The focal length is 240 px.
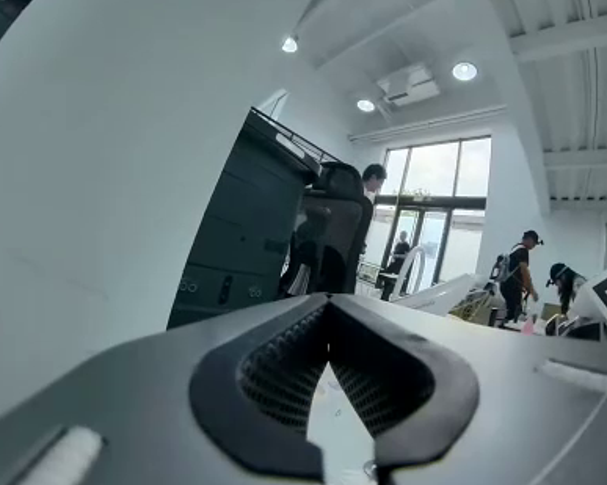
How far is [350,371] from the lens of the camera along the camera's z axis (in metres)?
0.09

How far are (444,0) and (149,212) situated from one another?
16.716 ft

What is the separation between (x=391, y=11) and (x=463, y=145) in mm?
3535

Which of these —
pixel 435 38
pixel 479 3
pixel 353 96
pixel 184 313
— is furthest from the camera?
pixel 353 96

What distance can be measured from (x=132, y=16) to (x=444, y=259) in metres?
5.76

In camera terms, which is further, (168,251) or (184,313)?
(184,313)

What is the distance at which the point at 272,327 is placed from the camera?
83mm

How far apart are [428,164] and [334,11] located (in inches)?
171.81

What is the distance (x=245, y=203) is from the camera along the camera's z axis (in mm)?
666

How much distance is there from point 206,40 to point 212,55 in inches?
0.58

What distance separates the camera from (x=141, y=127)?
0.448 ft

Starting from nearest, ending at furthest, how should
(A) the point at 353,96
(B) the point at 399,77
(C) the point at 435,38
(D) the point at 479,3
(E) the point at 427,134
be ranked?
(D) the point at 479,3, (C) the point at 435,38, (B) the point at 399,77, (E) the point at 427,134, (A) the point at 353,96

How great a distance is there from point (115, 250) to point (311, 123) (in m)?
6.80

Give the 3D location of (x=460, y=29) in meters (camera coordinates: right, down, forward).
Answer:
(2.894, -3.768, 2.607)

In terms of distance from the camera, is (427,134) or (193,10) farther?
(427,134)

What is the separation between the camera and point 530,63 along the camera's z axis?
1.01 meters

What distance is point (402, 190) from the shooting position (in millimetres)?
5946

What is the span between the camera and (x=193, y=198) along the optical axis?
170 mm

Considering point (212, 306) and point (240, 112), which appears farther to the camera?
point (212, 306)

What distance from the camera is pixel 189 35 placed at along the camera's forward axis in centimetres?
13.0

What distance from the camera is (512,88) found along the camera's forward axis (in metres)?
1.19

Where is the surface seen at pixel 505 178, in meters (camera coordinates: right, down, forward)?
(4.073, -1.074, 3.668)

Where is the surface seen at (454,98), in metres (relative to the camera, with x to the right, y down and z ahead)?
(3.577, -3.253, 4.193)
